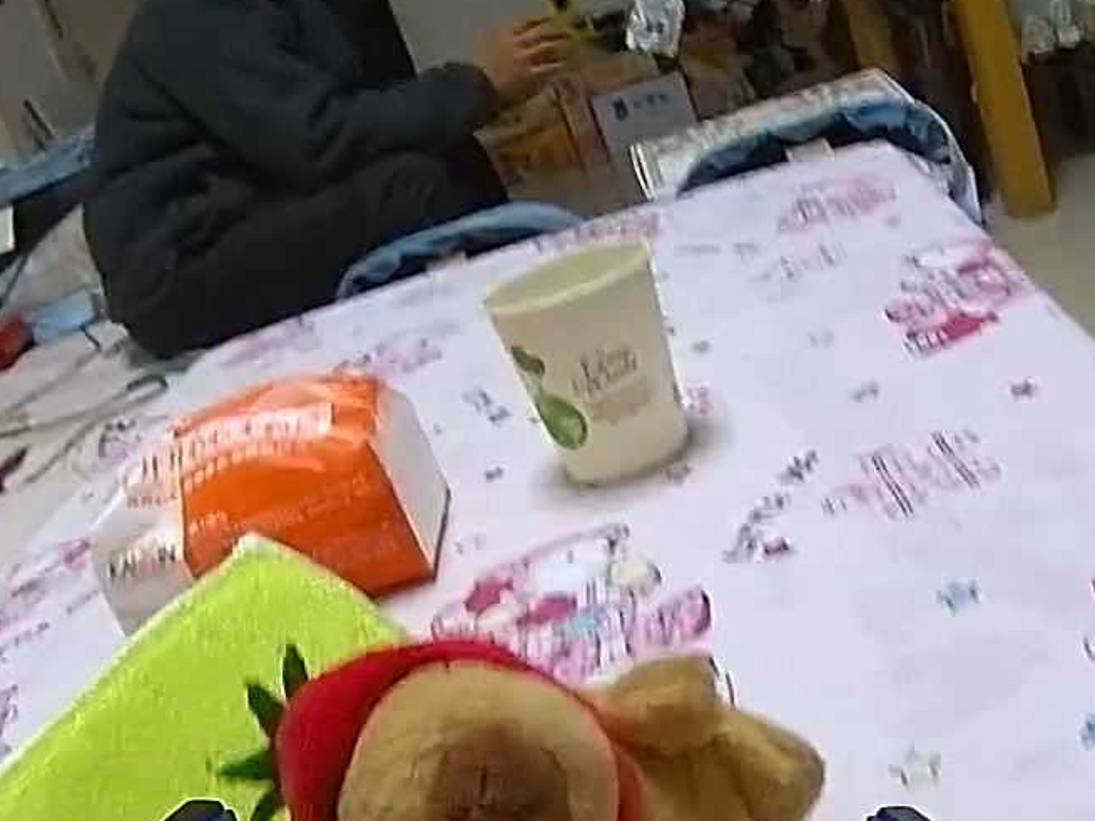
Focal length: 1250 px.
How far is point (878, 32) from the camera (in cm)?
210.2
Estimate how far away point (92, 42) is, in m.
3.189
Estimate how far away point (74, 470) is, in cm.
107.3
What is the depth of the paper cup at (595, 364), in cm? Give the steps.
True span: about 5.1 cm
Edges: (525, 386), (668, 343)
Apparent span = sqrt((668 - 525)^2 + (386 - 343)^2) = 149 px
Depth = focal length * true span / apparent span = 1250 * 5.1 / 149 = 42.8 cm
